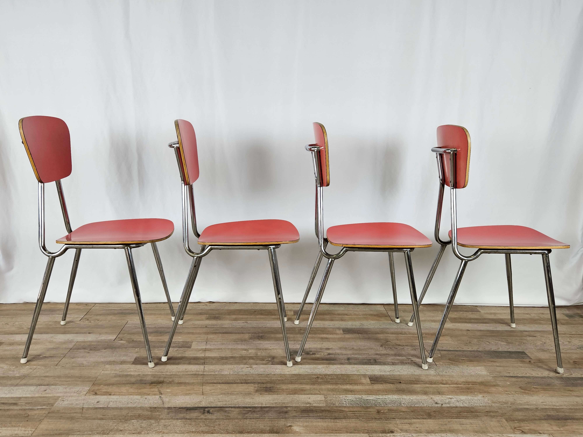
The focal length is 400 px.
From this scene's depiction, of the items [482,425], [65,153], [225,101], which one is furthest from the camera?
[225,101]

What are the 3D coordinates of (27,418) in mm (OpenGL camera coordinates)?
(-854, -647, -1293)

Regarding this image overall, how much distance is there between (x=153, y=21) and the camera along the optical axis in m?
2.03

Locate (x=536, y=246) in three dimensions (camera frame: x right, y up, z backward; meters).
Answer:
(0.93, -0.11, -1.51)

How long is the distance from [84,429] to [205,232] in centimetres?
80

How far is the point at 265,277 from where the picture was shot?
7.49 feet

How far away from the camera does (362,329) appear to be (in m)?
1.95

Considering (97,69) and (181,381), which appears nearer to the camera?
(181,381)

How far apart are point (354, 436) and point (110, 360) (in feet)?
3.37

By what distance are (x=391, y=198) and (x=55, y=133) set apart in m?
1.66

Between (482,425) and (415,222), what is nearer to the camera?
(482,425)

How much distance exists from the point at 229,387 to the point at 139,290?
0.95m

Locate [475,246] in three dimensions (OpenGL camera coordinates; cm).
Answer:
(70, -11, -152)

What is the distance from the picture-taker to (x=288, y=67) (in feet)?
6.81

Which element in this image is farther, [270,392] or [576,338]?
[576,338]

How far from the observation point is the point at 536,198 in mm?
2201

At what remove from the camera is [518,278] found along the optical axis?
2301 millimetres

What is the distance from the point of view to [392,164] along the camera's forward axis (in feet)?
7.14

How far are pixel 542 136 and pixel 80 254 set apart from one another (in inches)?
102

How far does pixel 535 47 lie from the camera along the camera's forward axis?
204 cm

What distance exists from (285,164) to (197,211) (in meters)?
0.56

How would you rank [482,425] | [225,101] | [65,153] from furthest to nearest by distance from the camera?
[225,101], [65,153], [482,425]

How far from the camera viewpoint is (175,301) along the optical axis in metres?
2.27
